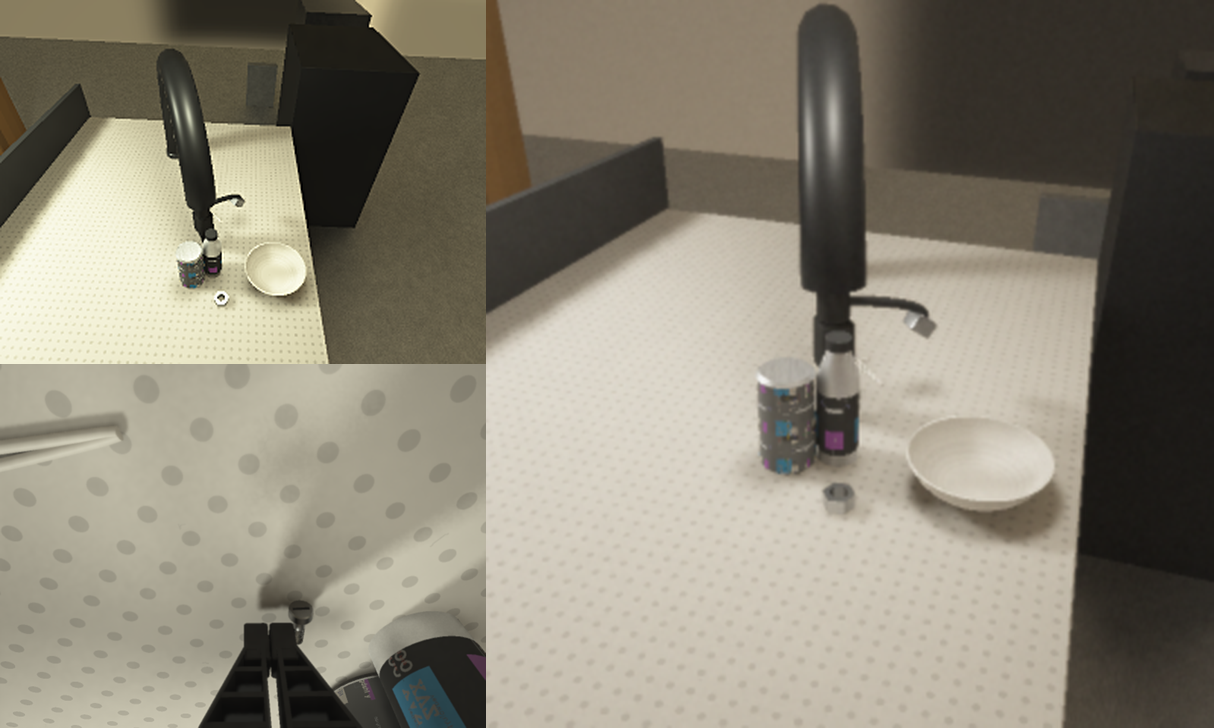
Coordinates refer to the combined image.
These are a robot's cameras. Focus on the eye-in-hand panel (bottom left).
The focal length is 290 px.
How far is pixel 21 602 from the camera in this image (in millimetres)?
132

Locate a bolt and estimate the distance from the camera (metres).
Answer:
(300,617), 0.129 metres

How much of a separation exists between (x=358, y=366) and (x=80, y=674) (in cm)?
19.8

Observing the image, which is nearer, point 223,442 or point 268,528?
point 223,442

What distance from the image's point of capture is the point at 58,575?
12.4 cm

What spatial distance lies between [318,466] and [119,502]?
71 millimetres

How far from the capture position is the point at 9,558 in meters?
0.118

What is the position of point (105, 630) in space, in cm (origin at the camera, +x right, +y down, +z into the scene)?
(-6.9, 4.3, 14.6)

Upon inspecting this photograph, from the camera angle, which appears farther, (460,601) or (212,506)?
(460,601)

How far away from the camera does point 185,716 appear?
0.666 ft

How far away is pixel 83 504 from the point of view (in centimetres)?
10.5

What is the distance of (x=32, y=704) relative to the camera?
0.186 metres

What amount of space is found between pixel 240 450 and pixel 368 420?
4.1 centimetres

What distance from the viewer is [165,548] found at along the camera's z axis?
0.117 meters

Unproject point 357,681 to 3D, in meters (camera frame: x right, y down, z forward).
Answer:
(0.069, 0.081, 0.174)

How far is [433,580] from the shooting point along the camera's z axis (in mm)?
134

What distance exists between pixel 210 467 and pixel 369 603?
10.1 cm

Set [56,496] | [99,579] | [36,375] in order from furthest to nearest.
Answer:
[99,579], [56,496], [36,375]
